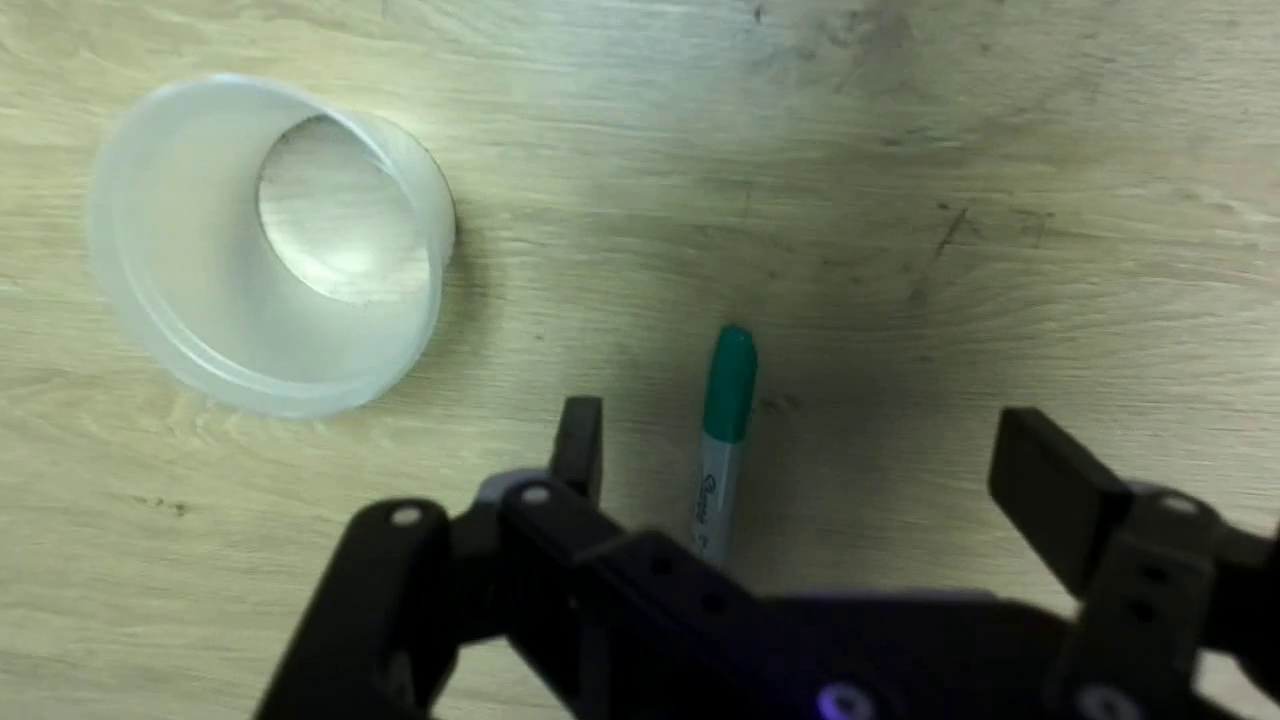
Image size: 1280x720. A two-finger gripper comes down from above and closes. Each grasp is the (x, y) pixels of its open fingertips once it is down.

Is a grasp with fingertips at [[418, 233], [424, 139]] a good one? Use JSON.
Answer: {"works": false, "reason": "finger_hits_object"}

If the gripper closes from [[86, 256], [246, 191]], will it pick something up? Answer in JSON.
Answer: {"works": true}

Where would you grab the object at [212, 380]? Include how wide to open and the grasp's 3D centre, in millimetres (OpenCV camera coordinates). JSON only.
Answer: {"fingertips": [[159, 22], [267, 185]], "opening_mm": 58, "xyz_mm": [-146, -86, 249]}

